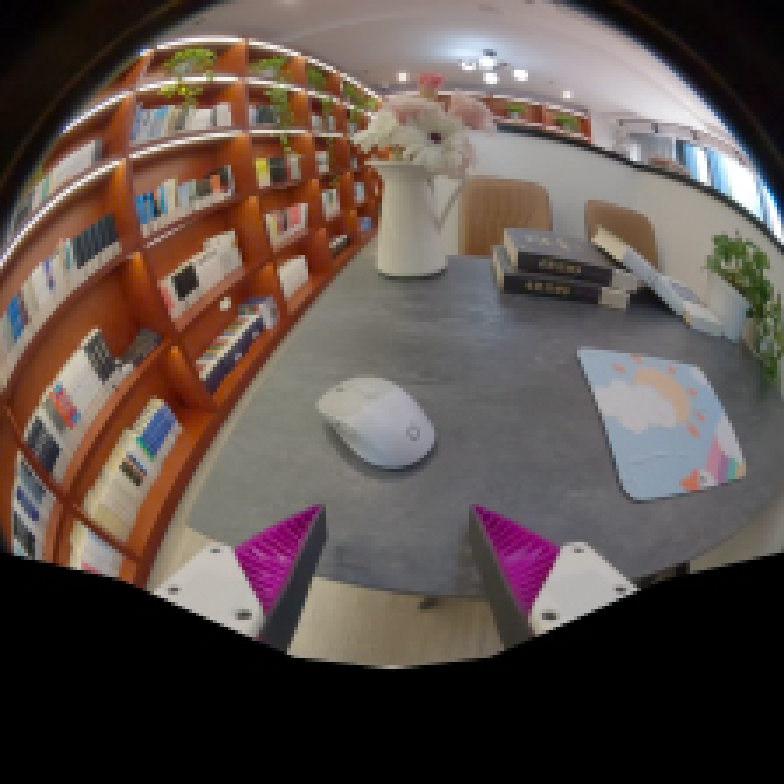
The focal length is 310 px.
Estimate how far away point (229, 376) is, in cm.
146.8
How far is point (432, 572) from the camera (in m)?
0.17
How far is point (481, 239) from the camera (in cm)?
116.2
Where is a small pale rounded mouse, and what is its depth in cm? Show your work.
Location: (376, 421)
Edges: (349, 447), (407, 396)
Size in pixels = √((407 - 349)² + (447 - 396)²) = 77 px
Real size ≈ 6.0 cm
Distance from the camera = focal length × real size / size in pixels = 310 × 6.0 / 77 = 24.2 cm
